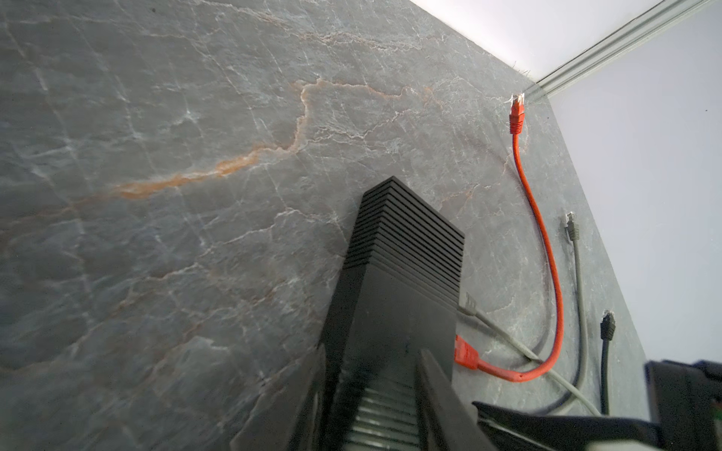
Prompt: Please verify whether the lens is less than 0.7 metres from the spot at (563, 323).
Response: Yep

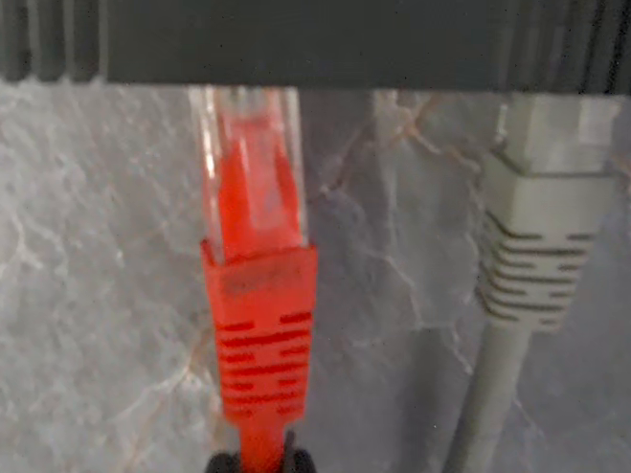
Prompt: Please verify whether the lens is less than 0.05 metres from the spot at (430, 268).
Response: Nope

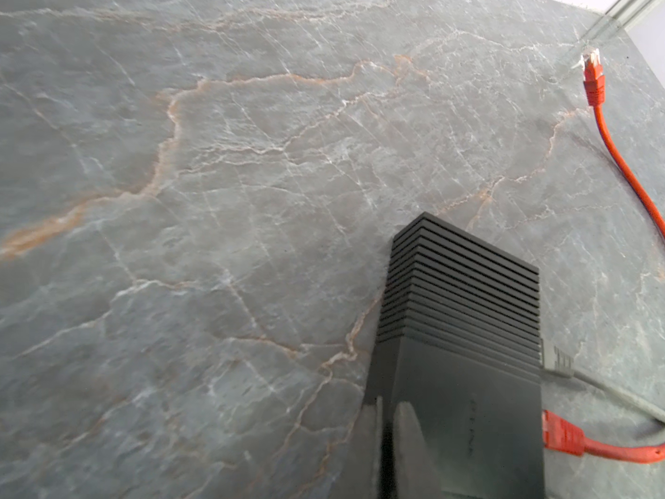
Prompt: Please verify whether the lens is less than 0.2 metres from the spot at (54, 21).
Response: Yep

